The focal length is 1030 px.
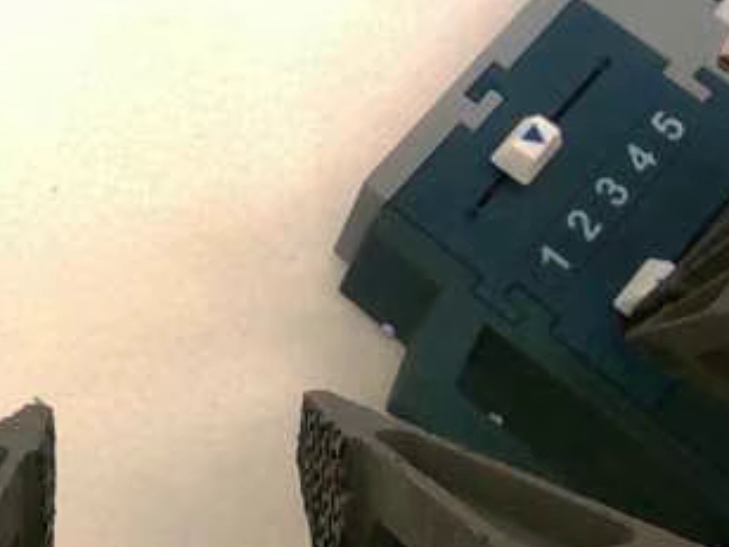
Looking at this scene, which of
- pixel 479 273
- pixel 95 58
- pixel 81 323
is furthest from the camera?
pixel 95 58

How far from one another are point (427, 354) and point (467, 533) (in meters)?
0.235

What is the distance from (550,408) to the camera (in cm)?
35.5

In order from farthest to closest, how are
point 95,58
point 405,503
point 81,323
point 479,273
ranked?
point 95,58 → point 81,323 → point 479,273 → point 405,503

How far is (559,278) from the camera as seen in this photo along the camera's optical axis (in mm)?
343

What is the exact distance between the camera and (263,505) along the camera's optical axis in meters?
0.396

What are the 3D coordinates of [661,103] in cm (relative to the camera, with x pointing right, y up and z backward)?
(9.3, 5.6, -36.7)

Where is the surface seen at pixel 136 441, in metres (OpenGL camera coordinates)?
(-0.089, -0.066, -0.394)

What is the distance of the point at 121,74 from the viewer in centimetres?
43.5

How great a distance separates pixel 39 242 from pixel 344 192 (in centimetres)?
12.8

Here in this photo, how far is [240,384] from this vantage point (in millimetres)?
407

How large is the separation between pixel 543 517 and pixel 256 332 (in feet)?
1.047

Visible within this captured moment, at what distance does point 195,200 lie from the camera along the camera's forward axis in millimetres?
425

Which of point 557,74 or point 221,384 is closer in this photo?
point 557,74

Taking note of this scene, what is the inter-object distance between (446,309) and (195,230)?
0.130m

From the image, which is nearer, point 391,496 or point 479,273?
point 391,496

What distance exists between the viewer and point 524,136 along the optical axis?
34.3cm

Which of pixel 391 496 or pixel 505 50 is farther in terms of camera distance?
pixel 505 50

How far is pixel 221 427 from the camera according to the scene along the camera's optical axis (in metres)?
0.401

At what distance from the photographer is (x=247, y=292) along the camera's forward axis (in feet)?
1.372

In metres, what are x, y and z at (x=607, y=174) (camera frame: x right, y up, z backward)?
(0.074, 0.032, -0.356)

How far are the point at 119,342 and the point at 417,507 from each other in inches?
12.52

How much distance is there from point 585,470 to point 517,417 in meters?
0.027
